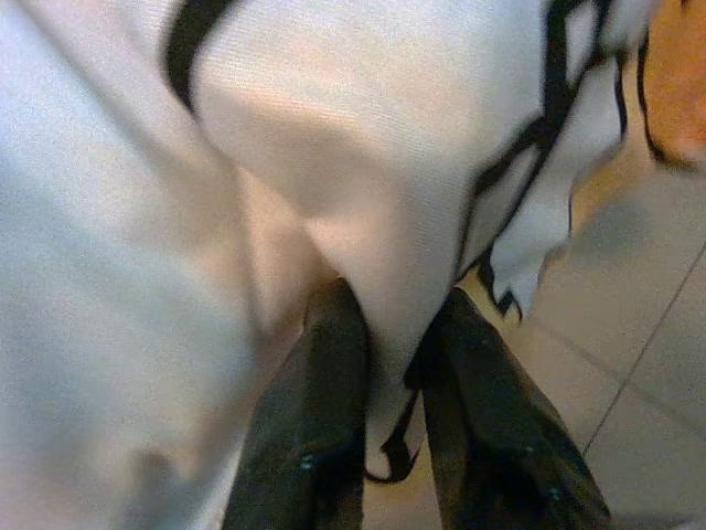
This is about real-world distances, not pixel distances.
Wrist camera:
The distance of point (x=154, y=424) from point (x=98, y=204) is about 40 mm.
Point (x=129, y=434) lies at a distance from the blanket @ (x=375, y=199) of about 61 mm.
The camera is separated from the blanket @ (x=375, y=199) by 63 mm.
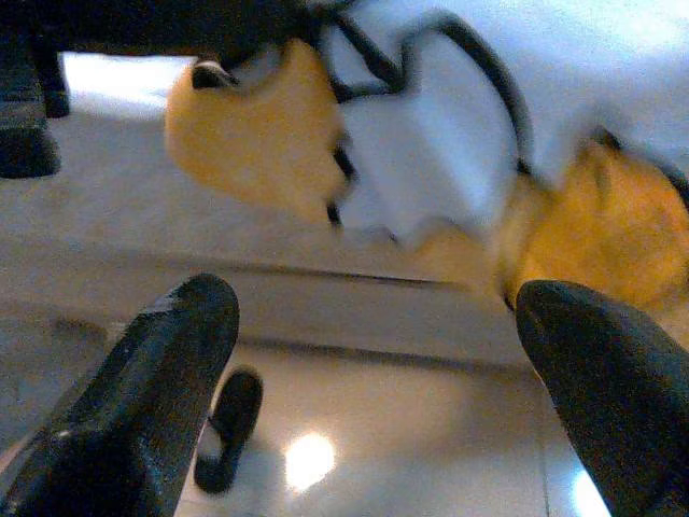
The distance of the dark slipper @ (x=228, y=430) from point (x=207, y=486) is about 78 mm.
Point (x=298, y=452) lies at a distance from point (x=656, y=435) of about 659 mm.
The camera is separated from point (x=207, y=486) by 620 mm.
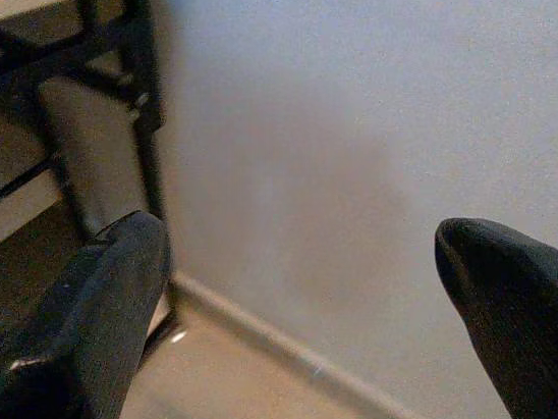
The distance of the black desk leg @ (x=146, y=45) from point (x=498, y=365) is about 485 mm.
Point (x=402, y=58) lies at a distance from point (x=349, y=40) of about 51 mm.
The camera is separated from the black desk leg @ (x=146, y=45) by 466 mm.
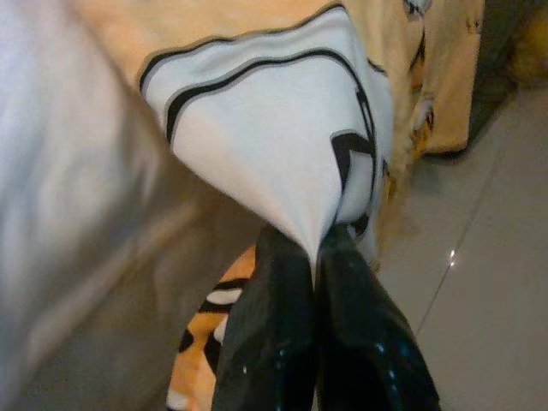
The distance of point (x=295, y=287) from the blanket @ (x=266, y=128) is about 46 mm.
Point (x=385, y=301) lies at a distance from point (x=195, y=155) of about 62 mm.
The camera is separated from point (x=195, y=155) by 97 mm.
